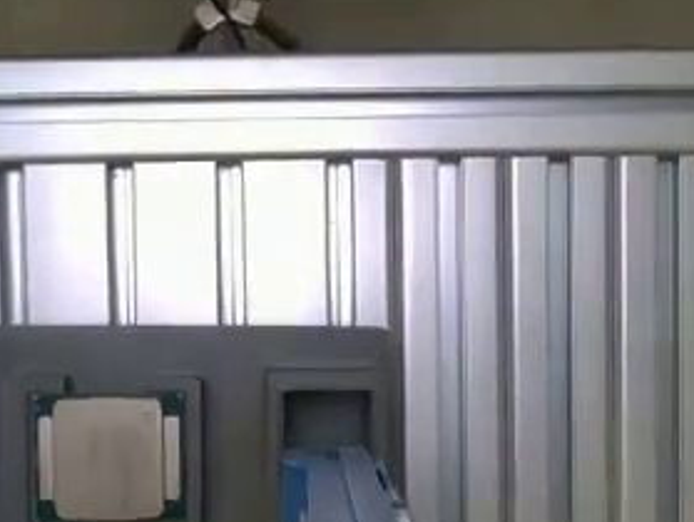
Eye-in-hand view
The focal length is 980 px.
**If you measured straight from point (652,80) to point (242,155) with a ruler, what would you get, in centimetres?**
15.0cm

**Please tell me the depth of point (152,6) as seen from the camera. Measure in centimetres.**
117.6cm

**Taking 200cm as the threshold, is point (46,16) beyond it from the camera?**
No

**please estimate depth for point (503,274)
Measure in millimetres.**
360mm

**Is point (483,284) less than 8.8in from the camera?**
No

